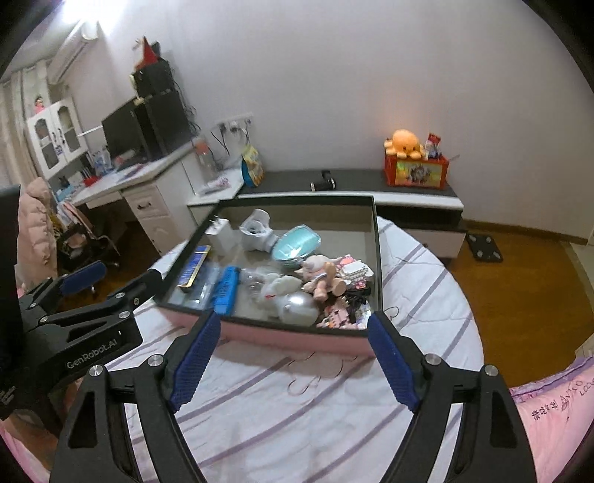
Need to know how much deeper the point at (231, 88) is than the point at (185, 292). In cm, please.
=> 74.1 cm
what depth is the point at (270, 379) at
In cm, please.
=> 22.3 cm
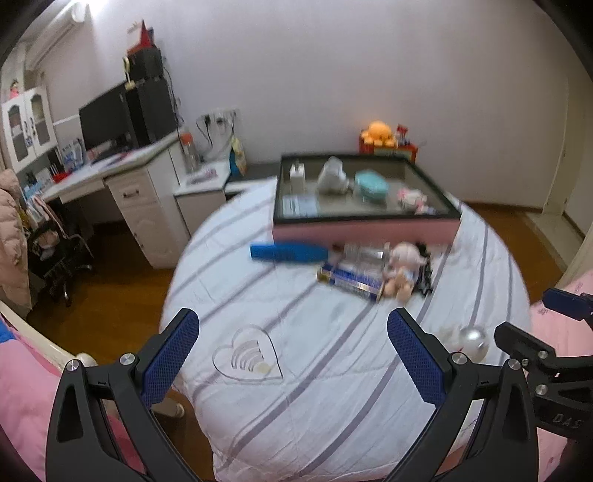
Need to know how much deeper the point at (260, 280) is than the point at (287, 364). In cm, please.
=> 8.4 cm
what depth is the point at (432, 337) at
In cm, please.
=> 7.5 cm
